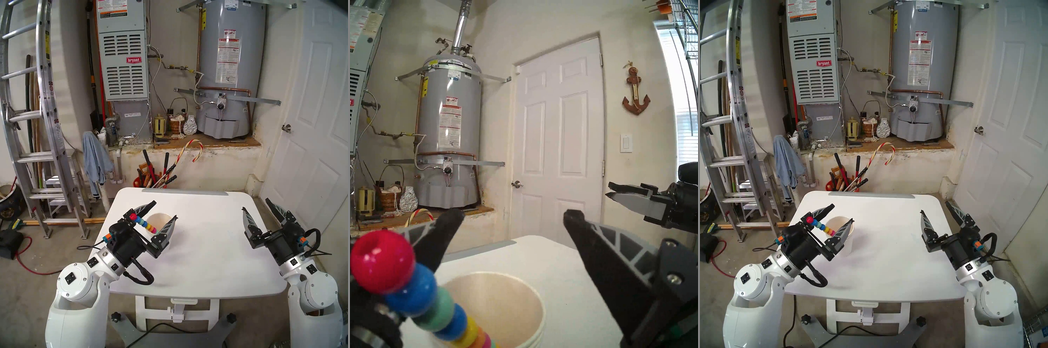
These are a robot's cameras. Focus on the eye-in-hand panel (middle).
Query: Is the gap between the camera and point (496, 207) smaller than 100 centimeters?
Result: nope
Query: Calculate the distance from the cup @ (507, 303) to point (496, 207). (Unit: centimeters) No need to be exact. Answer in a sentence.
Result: The Euclidean distance from the cup @ (507, 303) to point (496, 207) measures 161 centimeters.
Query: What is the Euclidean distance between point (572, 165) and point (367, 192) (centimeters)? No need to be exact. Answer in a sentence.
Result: Between point (572, 165) and point (367, 192), the distance is 147 centimeters.
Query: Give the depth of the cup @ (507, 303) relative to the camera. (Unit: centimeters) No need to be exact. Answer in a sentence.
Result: From where the picture was taken, the cup @ (507, 303) is about 14 centimeters away.
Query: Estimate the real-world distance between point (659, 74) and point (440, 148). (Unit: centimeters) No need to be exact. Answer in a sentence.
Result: The direct distance between point (659, 74) and point (440, 148) works out to 168 centimeters.
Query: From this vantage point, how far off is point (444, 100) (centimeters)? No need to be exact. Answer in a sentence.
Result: The picture puts point (444, 100) at a depth of 141 centimeters.
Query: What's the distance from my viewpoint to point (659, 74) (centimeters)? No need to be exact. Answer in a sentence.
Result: Seen from the camera, point (659, 74) lies at a depth of 89 centimeters.
